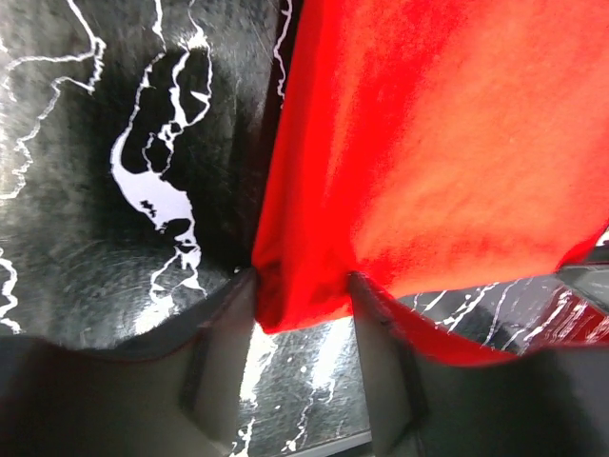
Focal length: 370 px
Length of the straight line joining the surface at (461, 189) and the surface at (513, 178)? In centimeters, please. Around 3.5 cm
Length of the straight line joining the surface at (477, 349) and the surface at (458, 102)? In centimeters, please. Around 10.7 cm
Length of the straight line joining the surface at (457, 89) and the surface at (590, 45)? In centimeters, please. Around 7.1 cm
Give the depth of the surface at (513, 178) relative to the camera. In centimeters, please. Around 18.4 cm
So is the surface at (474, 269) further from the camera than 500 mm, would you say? No
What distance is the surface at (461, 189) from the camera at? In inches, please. Around 6.7 in
